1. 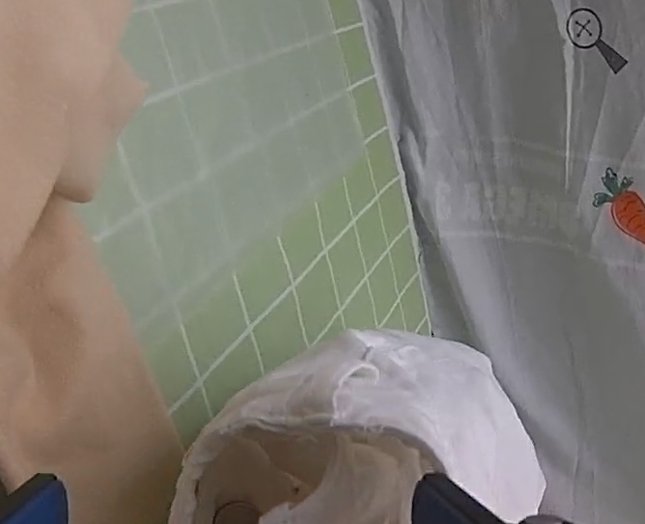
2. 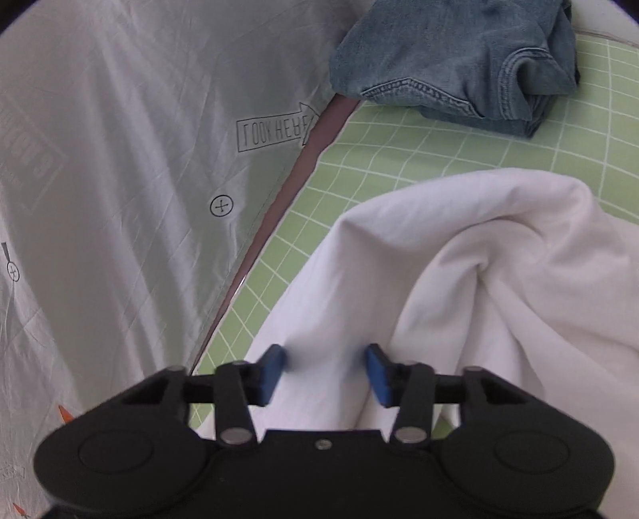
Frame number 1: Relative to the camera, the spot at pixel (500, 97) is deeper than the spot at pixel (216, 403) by 19.5 cm.
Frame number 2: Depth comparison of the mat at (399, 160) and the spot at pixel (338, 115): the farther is the spot at pixel (338, 115).
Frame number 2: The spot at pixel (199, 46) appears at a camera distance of 23.4 cm.
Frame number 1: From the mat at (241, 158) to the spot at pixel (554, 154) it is 27.1 cm.
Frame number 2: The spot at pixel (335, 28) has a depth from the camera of 31.6 cm.
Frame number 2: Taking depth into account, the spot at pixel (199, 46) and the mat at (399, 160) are 26.5 cm apart.
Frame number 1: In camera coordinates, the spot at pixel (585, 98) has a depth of 48.9 cm.
